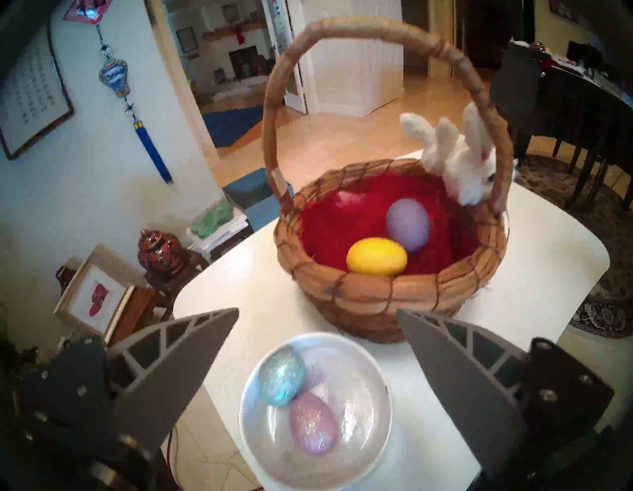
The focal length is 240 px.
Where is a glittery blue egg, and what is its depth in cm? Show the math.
Position in the image: (281, 376)
Opposite edges: (261, 397), (301, 356)
Size in pixels = √((301 − 261)² + (397 − 356)²) = 57 px
Actual size ≈ 5.2 cm
Depth = focal length × actual size ÷ size in pixels = 240 × 5.2 ÷ 57 = 21.9 cm
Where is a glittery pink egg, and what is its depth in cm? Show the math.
Position in the image: (313, 422)
Opposite edges: (292, 402), (333, 447)
Size in pixels = √((333 − 292)² + (447 − 402)²) = 61 px
Actual size ≈ 5.1 cm
Depth = focal length × actual size ÷ size in pixels = 240 × 5.1 ÷ 61 = 20.1 cm
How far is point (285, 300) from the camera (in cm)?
34.0
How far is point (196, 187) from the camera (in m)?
1.352
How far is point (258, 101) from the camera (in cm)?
422.9
